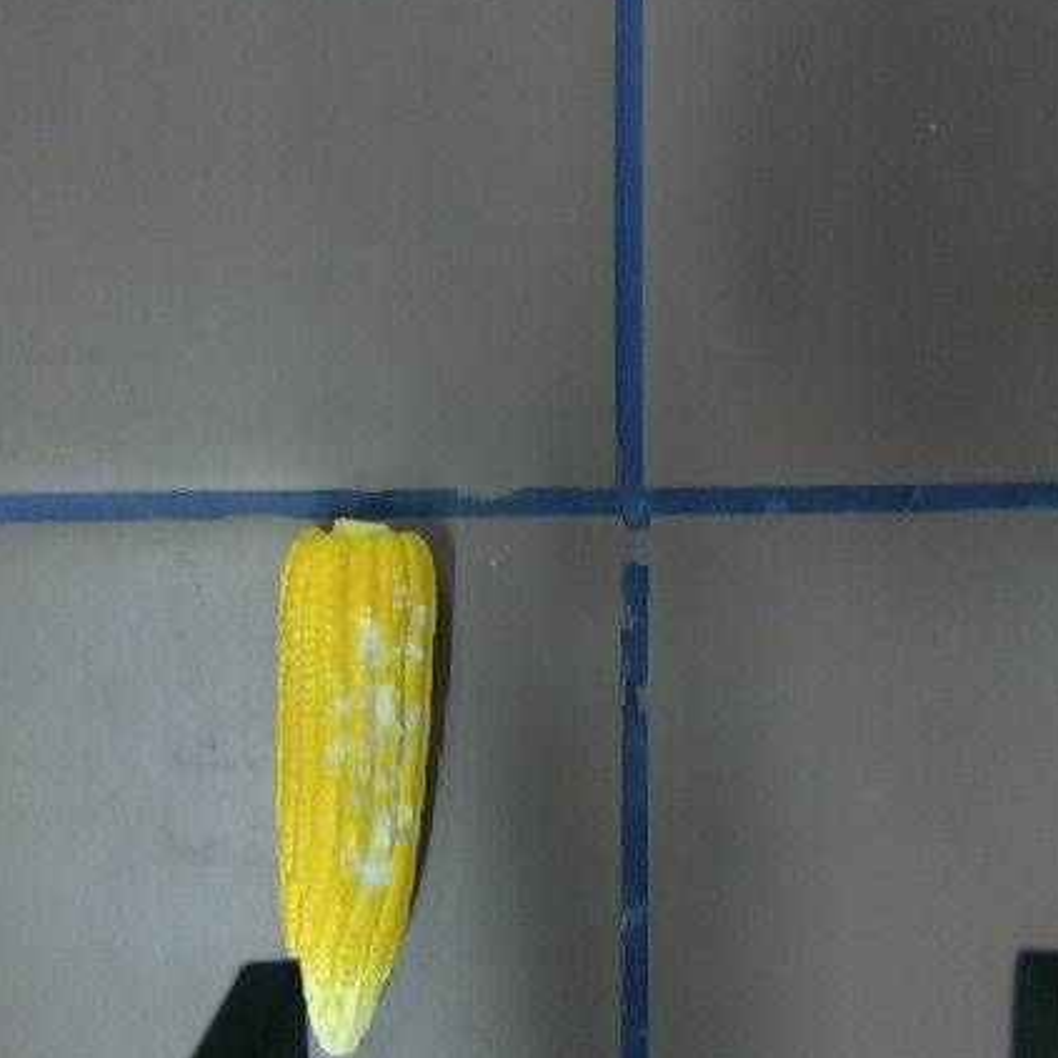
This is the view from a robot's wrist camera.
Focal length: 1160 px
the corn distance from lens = 37.2 cm
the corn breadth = 4.8 cm
